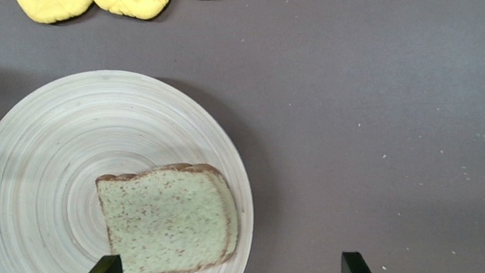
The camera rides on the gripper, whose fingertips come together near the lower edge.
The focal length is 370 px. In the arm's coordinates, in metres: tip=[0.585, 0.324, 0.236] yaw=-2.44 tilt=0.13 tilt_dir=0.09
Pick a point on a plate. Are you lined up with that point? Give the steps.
Plate: pixel (87, 125)
Where the gripper would land: (268, 173)
Error right in the image ≈ -0.189 m
Error up in the image ≈ 0.052 m
Image right, in the arm's axes = (cos(yaw), sin(yaw)) = (cos(-2.44), sin(-2.44)) = (-0.764, -0.645)
Image up, in the arm's axes = (-sin(yaw), cos(yaw)) = (0.645, -0.764)
Move = error right · image right + error up · image up = -0.189 · (-0.764, -0.645) + 0.052 · (0.645, -0.764) = (0.178, 0.082) m
Target = tip + move = (0.585, 0.324) + (0.178, 0.082) = (0.763, 0.406) m
Distance to move = √(0.178² + 0.082²) = 0.196 m
Lined up (within 0.02 m)? 0.196 ≥ 0.02, so no
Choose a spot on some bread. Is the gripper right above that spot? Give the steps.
Bread: pixel (170, 215)
Where the gripper would land: (268, 173)
Error right in the image ≈ -0.097 m
Error up in the image ≈ -0.039 m
Image right, in the arm's axes = (cos(yaw), sin(yaw)) = (cos(-2.44), sin(-2.44)) = (-0.764, -0.645)
Image up, in the arm's axes = (-sin(yaw), cos(yaw)) = (0.645, -0.764)
Move = error right · image right + error up · image up = -0.097 · (-0.764, -0.645) + (-0.039) · (0.645, -0.764) = (0.049, 0.092) m
Target = tip + move = (0.585, 0.324) + (0.049, 0.092) = (0.634, 0.416) m
Distance to move = √(0.049² + 0.092²) = 0.104 m
Lined up (within 0.02 m)? 0.104 ≥ 0.02, so no
